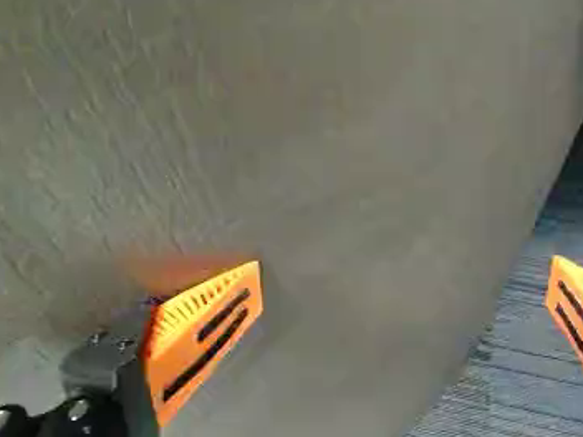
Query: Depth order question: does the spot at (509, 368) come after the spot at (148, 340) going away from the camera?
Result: Yes
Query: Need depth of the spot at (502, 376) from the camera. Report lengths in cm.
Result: The camera is separated from the spot at (502, 376) by 94.7 centimeters.
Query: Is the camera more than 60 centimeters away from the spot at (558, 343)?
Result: Yes
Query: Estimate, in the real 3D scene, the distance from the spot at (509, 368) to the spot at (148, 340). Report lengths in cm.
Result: Going straight from the spot at (509, 368) to the spot at (148, 340) covers 106.6 centimeters.
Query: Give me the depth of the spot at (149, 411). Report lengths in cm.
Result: The spot at (149, 411) lies at roughly 13.7 centimeters from the camera.
